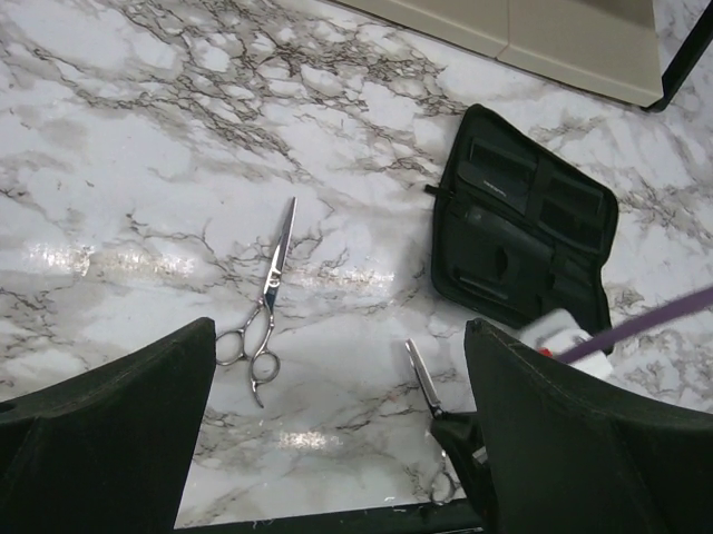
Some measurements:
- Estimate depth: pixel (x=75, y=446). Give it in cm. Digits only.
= 7.4
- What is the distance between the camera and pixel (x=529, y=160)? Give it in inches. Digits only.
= 18.0
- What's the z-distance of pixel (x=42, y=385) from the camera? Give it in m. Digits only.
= 0.285
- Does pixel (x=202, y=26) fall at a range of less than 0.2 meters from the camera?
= nope
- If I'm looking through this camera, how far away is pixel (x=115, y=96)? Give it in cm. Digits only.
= 32.0
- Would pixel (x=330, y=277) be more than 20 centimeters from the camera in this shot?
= yep
